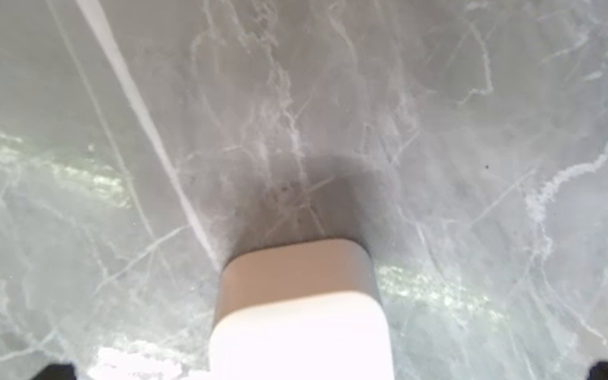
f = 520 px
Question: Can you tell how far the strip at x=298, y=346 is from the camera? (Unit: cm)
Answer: 12

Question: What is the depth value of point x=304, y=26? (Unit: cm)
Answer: 12

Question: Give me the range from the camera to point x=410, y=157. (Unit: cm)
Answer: 14

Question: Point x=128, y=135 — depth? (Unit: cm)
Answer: 13

